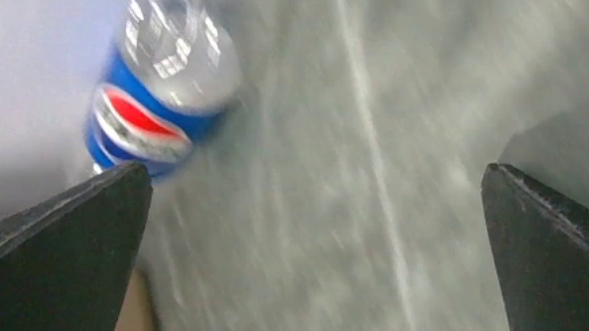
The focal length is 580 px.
- To hold on to the blue label seen at (x=141, y=131) for as long as possible while panning, which way should the camera go, left or right?
Options: left | right
- left
- Would the blue-labelled bottle seen at (x=164, y=95) be in the half of this photo touching the neighbouring image if the neighbour went on the right?
Options: no | yes
- no
- Which side of the photo is the blue-labelled bottle seen at (x=164, y=95) on, right or left?
Options: left | right
- left
